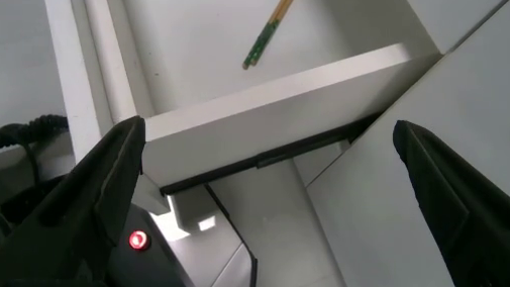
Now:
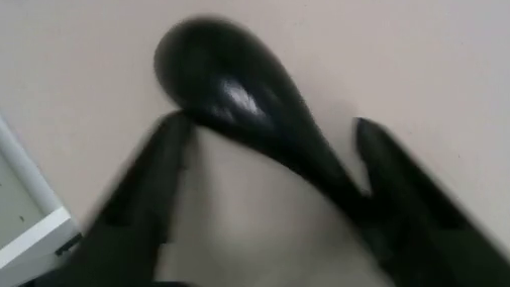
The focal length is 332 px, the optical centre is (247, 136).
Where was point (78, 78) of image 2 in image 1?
out of view
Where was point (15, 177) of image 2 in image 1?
[146, 80]
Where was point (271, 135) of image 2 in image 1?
out of view
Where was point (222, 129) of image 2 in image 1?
out of view
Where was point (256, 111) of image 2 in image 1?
out of view
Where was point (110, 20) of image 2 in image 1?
out of view
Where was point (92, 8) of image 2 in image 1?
out of view
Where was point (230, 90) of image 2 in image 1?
out of view
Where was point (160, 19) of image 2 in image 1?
out of view
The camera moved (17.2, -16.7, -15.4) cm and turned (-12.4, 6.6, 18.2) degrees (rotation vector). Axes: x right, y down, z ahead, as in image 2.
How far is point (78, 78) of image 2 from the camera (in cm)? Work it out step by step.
In image 1: out of view, so can't triangulate
Depth ~ 14.0 cm
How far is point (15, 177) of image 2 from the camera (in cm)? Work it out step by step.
In image 1: (146, 80)
Lens distortion: small
Without the rotation = (146, 80) rotated by (12.4, -6.6, -18.2) degrees = (70, 44)
Parallax in y = 44 - 177 = -133 px
Pixels from centre = 44 - 136 = -92 px
Depth = (focal length * move down - pixels from centre * move ahead) / parallax = (332 * (-16.7) - (-92) * (-15.4)) / (-133) = (-5544.4 - 1416.8) / (-133) = -6961.2 / (-133) = 52.3 cm
